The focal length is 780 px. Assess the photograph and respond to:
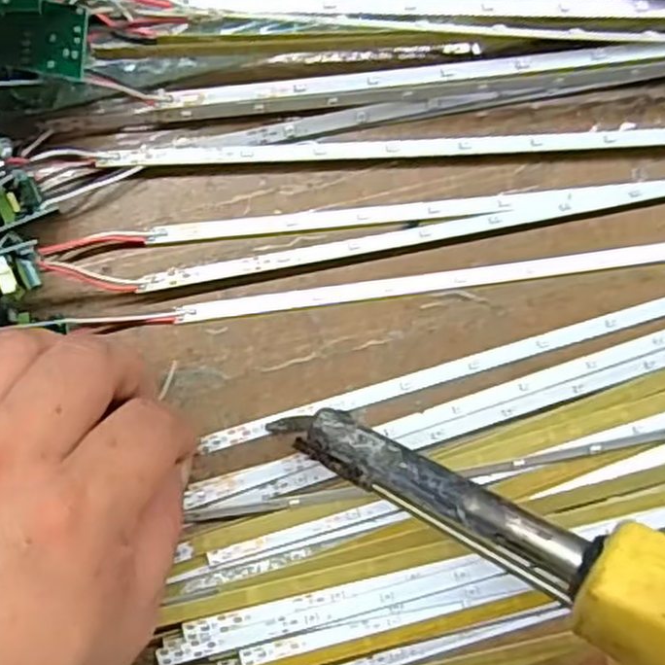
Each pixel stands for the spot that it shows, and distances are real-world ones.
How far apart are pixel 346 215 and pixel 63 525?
0.497 feet

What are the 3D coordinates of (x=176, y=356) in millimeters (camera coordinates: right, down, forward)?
(-56, 9, 269)

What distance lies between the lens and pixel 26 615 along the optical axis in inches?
6.91

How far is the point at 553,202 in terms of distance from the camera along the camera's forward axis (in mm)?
296

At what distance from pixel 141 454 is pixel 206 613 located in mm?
72

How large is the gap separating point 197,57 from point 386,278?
0.10 meters

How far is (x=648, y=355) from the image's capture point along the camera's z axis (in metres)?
0.30

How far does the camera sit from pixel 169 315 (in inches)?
10.55

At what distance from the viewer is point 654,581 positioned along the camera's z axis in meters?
0.20

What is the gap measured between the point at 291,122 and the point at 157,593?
163 millimetres

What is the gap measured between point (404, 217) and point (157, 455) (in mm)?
129

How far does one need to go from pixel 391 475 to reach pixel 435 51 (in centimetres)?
15.7

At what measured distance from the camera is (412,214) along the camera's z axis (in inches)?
11.30

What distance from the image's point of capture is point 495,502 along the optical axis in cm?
22.8

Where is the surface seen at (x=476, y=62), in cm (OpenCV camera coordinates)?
(4.6, -9.2, 28.5)

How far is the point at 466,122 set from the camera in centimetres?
29.4

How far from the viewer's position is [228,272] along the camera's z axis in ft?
0.88

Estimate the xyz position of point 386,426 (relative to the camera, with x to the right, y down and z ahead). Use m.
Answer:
(0.016, 0.034, 0.282)
